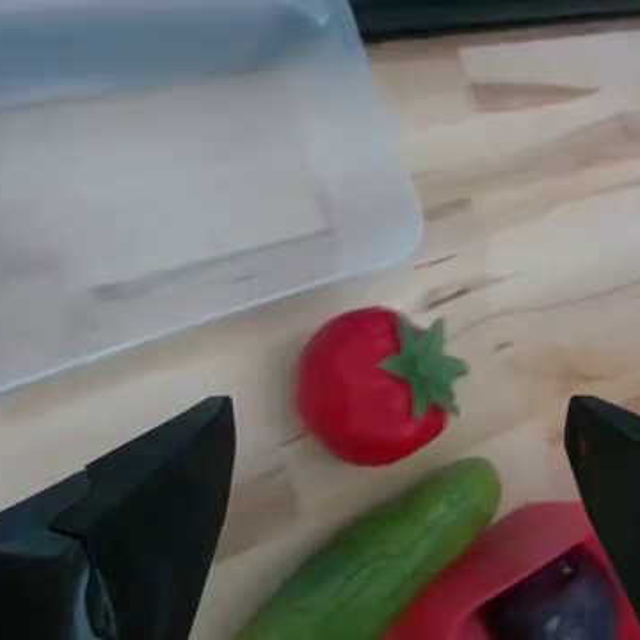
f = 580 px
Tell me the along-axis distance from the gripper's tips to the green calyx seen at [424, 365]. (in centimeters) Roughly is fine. 12
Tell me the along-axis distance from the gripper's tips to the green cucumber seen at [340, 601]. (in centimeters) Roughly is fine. 8
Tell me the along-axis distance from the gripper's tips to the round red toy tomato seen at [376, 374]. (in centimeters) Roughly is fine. 11
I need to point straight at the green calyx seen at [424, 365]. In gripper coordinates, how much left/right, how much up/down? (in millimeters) right: 20 / down: 40
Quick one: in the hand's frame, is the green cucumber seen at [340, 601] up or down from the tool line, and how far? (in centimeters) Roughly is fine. down: 13
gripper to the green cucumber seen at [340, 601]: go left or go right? left
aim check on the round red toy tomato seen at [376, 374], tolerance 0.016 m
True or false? False.
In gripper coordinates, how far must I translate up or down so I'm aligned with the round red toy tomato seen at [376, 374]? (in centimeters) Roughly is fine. down: 4
